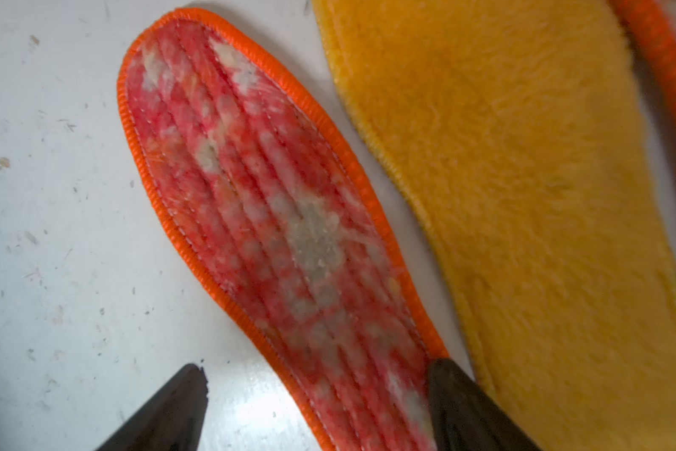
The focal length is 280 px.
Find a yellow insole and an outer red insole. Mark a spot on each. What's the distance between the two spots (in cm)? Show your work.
Yellow insole: pixel (515, 189), depth ≈ 8.5 cm
Outer red insole: pixel (273, 234), depth ≈ 10.0 cm
Offset across the image ≈ 7.5 cm
Depth offset = 10.0 - 8.5 = 1.5 cm
Total distance = √(offset across the image² + depth offset²) = √(7.5² + 1.5²) = 7.6 cm
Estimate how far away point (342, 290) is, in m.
0.10
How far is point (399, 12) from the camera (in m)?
0.09
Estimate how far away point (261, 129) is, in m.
0.10
